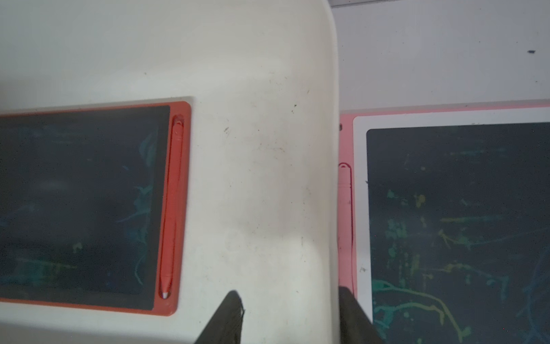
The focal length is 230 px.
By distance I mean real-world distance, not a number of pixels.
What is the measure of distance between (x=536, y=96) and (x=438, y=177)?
0.273ft

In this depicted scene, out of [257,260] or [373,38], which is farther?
[373,38]

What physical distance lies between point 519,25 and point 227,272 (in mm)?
265

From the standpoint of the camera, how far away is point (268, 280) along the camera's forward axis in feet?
0.510

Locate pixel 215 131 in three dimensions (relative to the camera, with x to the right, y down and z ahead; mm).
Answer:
(-43, -27, 161)

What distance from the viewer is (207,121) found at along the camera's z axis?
0.162 metres

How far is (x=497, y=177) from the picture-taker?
150 millimetres

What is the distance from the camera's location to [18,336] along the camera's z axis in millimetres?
167

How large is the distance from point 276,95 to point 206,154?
6.3cm

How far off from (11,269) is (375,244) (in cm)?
26.6

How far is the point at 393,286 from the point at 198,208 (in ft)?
0.447

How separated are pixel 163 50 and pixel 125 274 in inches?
5.69

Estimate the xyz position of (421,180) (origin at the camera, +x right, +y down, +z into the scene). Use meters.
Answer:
(0.097, 0.005, 0.156)

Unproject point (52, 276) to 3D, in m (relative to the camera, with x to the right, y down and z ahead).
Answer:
(-0.163, 0.071, 0.161)

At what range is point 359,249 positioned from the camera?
6.03 inches

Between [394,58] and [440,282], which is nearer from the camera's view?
[440,282]

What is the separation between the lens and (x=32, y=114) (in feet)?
0.578

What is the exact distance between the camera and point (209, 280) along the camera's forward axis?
0.155 m

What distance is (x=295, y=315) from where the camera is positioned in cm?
15.2

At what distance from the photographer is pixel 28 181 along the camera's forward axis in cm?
16.9
